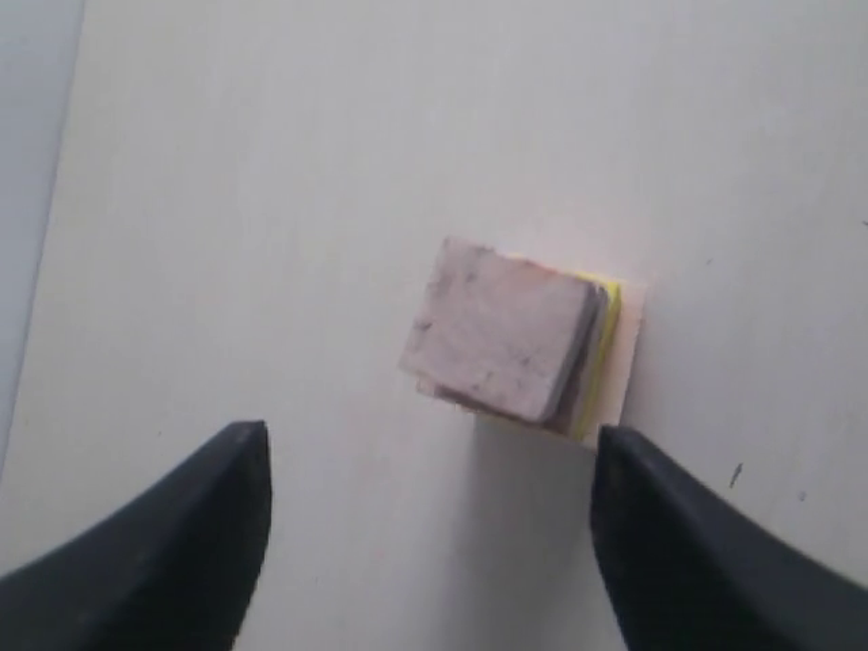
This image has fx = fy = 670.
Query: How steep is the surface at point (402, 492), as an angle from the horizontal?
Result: Roughly 0 deg
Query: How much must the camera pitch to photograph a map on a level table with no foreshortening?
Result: Roughly 15 deg
